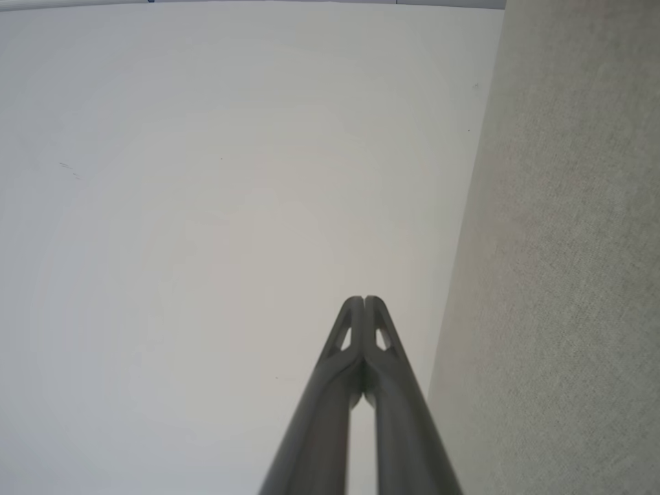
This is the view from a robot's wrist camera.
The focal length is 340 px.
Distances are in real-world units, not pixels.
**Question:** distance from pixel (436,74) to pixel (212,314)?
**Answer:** 54.8 cm

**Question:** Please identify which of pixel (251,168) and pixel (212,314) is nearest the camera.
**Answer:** pixel (251,168)

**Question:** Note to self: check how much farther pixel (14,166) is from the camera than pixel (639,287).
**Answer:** 41.7 cm

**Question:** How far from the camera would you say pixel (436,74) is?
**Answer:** 48.9 cm

